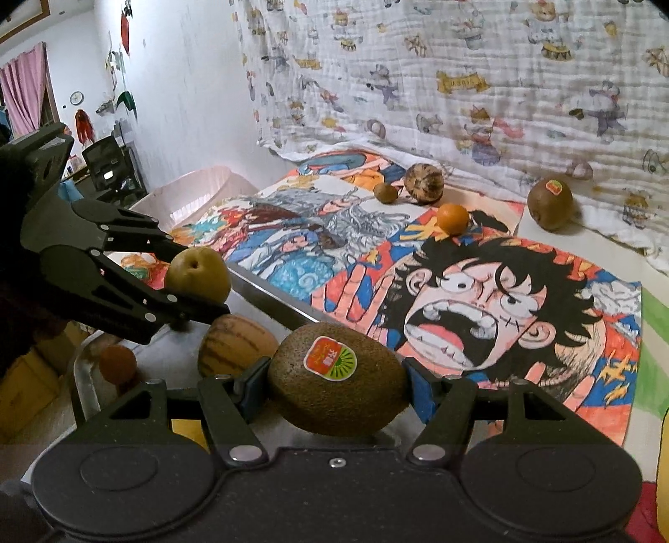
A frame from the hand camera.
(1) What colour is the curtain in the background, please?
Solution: Pink
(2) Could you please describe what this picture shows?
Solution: A black gripper holds a stickered kiwi over a metal tray of fruit, with another robotic gripper on the left, cartoon-print mats and a patterned white cloth behind.
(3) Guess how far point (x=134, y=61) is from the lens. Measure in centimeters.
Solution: 135.7 centimetres
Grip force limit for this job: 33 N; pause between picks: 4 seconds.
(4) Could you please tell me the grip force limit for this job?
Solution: The grip force limit is 33 N.
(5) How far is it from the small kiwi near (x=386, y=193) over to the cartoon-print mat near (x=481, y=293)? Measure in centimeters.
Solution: 19.9 centimetres
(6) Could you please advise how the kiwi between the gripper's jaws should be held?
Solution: Gently, without squeezing hard
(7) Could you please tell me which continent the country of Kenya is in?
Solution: Kenya is in Africa.
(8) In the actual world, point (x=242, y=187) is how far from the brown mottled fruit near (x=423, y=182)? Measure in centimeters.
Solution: 81.0 centimetres
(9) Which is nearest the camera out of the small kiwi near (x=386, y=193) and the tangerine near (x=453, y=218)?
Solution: the tangerine
